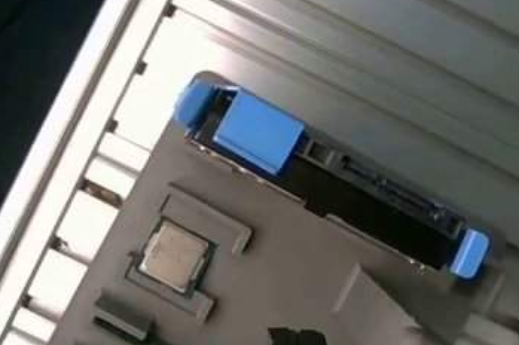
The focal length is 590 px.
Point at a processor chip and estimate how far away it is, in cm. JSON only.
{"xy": [174, 260], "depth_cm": 34.5}
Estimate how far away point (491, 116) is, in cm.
36.8
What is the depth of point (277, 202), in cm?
35.5
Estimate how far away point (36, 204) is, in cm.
36.7
